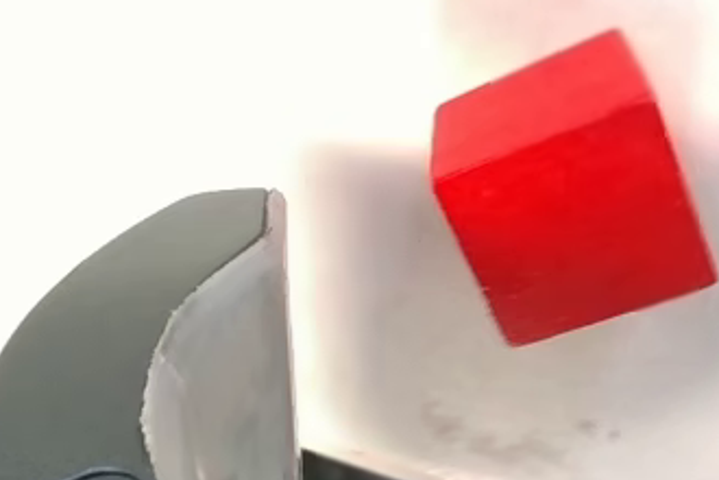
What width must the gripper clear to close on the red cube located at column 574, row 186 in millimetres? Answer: roughly 40 mm
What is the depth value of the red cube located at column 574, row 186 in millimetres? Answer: roughly 149 mm
